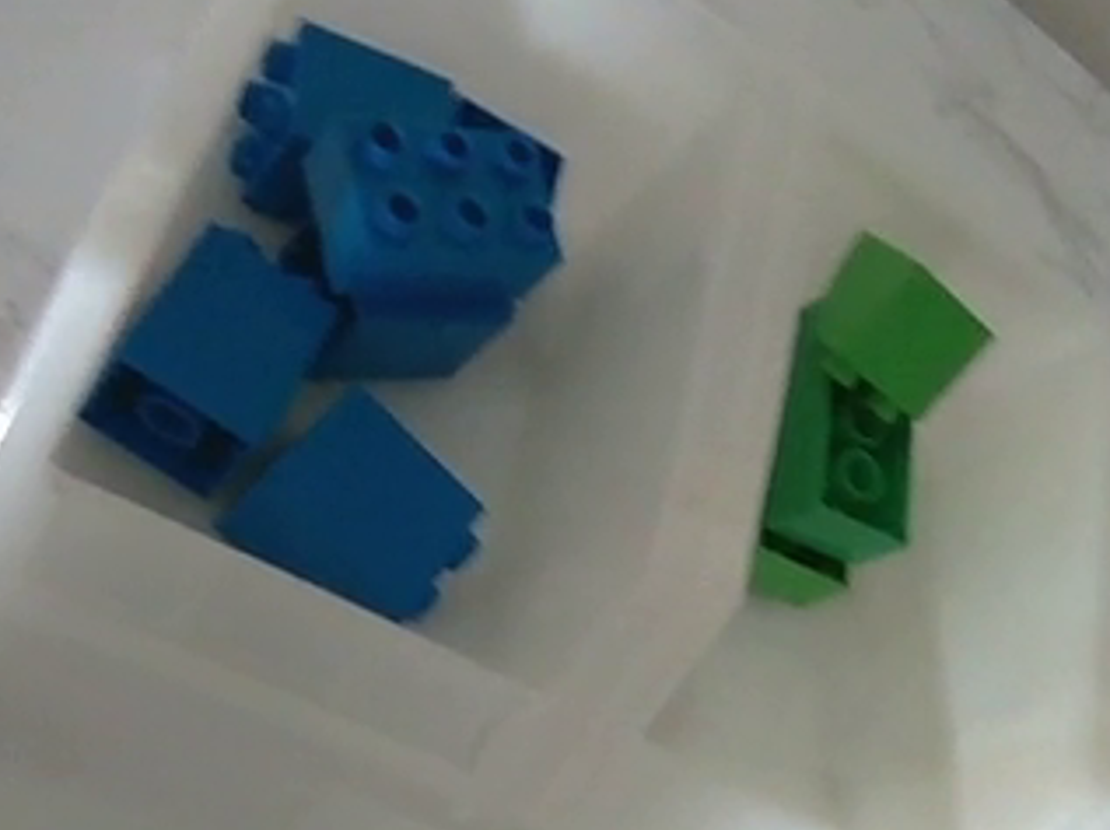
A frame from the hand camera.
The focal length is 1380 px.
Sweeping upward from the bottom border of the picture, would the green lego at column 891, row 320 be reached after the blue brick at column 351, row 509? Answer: yes
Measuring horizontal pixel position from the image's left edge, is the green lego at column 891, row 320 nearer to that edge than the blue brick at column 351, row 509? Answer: no
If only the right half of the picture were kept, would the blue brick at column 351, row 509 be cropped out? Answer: yes
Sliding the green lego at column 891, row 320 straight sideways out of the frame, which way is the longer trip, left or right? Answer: left
